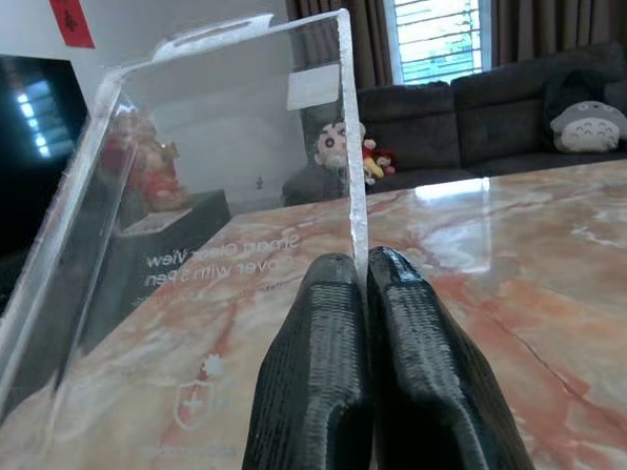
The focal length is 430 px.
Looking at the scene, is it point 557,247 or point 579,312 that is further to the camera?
point 557,247

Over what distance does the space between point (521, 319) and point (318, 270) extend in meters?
0.31

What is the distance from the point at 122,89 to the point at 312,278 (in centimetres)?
12.9

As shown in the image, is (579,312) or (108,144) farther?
(579,312)

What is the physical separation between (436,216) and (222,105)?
1.610 ft

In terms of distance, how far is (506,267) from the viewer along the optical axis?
16.75 inches

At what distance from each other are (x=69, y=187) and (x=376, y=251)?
0.11m

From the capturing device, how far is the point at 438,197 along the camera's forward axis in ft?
2.31

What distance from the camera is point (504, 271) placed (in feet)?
1.38

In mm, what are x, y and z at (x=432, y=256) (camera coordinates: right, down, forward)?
(137, 24, 487)

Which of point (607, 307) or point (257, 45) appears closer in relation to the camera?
point (257, 45)

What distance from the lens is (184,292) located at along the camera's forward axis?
156 millimetres

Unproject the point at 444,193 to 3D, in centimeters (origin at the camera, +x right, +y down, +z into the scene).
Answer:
(22.2, -7.0, 71.7)

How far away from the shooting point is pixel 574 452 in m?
0.22

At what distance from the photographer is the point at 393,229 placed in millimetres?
592

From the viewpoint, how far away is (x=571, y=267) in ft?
1.32

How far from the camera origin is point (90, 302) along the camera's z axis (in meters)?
0.15
